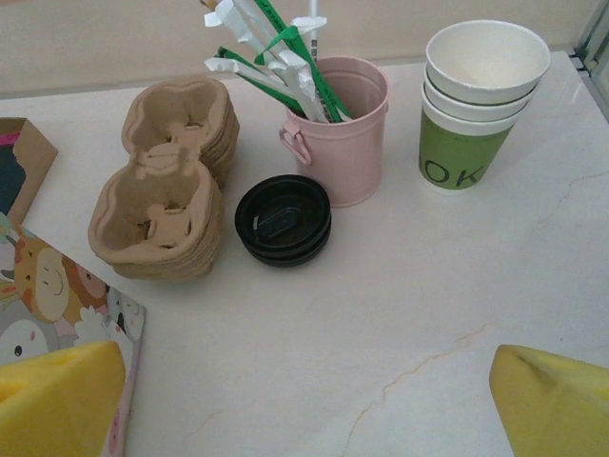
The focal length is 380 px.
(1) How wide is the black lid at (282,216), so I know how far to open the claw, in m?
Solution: Around 0.089 m, I'd say.
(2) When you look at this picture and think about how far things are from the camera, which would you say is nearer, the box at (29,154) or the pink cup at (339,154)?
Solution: The closer one is the pink cup.
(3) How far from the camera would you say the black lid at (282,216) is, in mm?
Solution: Maybe 364 mm.
